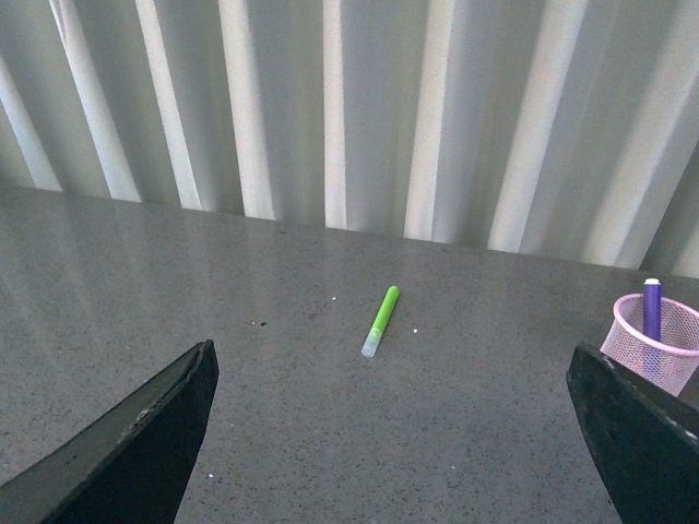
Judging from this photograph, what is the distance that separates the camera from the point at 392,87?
643 mm

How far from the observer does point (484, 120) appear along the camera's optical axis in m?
0.641

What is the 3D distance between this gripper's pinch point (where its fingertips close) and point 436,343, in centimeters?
44.1

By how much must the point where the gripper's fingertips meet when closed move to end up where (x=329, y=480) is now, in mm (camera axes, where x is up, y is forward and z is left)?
(-160, 268, 26)

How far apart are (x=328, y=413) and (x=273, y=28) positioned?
54.0cm

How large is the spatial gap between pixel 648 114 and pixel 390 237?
406 millimetres

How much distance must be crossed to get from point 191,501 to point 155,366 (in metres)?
0.173

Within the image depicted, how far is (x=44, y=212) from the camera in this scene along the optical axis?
0.800m

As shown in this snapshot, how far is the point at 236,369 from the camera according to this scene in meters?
0.478

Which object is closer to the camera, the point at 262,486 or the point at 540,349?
the point at 262,486

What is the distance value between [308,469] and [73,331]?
0.345m

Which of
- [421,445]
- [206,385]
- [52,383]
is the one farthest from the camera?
[52,383]

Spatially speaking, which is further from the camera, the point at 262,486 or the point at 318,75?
the point at 318,75

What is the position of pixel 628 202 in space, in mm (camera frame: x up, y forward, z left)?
(97, 638, -412)

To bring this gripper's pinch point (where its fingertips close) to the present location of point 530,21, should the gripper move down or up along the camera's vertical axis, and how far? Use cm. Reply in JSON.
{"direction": "up", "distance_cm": 33.9}

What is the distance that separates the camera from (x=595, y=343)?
21.21 inches

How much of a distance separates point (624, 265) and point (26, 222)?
1.017 m

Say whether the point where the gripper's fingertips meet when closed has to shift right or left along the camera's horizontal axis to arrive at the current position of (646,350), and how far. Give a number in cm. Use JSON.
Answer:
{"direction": "right", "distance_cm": 27.0}

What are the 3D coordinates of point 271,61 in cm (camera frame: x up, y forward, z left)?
(31.2, 65.4, 11.8)

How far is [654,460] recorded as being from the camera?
0.076 meters

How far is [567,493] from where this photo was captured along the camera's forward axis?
1.206ft

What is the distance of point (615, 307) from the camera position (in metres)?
0.443

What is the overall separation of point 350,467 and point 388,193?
48.0 cm

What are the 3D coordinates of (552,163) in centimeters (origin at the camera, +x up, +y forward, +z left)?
(15.5, 63.7, -29.8)

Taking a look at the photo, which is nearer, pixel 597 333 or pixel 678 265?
pixel 597 333

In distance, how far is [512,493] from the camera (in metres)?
0.366

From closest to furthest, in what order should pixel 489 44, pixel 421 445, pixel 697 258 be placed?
pixel 421 445 → pixel 489 44 → pixel 697 258
